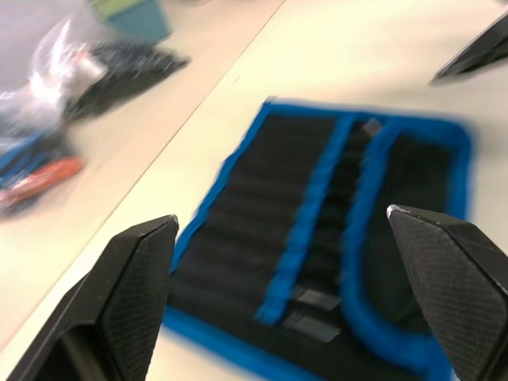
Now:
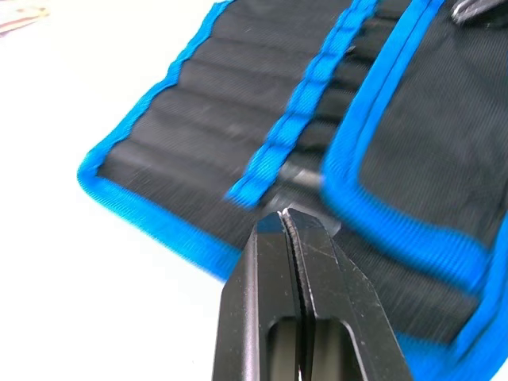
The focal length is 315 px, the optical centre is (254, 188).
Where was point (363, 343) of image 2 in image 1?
out of view
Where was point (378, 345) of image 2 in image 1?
out of view
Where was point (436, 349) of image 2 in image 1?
out of view
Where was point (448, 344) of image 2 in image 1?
out of view
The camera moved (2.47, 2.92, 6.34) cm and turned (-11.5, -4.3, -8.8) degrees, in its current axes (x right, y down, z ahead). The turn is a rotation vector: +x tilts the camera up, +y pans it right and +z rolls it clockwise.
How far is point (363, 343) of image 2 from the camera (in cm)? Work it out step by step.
Match in image 1: out of view, so can't triangulate
Estimated depth ≈ 5.2 cm
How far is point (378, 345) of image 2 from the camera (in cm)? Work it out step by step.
Match in image 1: out of view, so can't triangulate
Estimated depth ≈ 5.2 cm
